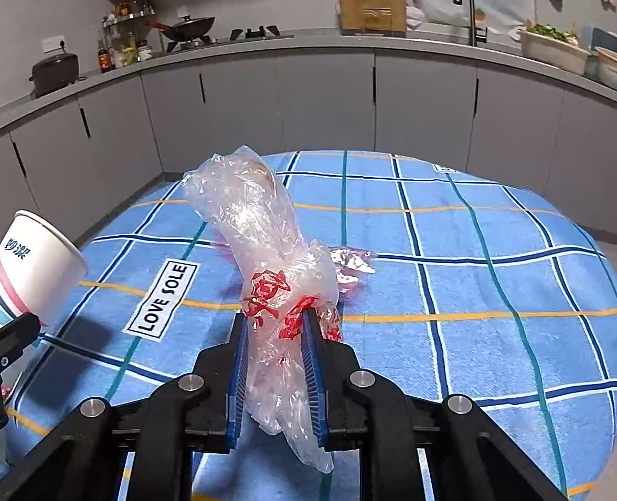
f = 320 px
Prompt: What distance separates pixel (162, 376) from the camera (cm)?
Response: 21

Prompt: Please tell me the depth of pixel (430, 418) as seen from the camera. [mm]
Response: 71

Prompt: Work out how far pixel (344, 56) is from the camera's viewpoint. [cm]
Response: 115

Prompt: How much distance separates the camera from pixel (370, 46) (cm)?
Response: 109

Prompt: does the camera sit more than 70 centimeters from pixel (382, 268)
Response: no

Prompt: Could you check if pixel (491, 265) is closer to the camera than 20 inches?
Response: yes

